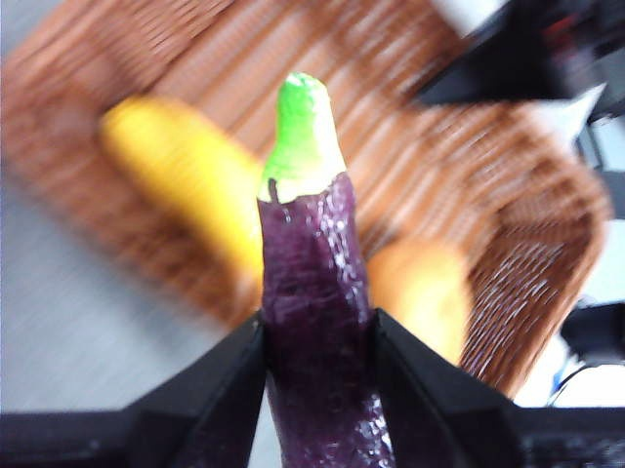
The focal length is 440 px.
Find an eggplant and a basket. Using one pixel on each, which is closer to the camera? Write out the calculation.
Eggplant: pixel (317, 316), depth ≈ 11.0 cm
Basket: pixel (476, 177), depth ≈ 33.9 cm
Comparison: 11.0 < 33.9
Closer: eggplant
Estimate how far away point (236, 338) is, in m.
0.109
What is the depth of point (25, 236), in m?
0.283
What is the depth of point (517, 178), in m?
0.331
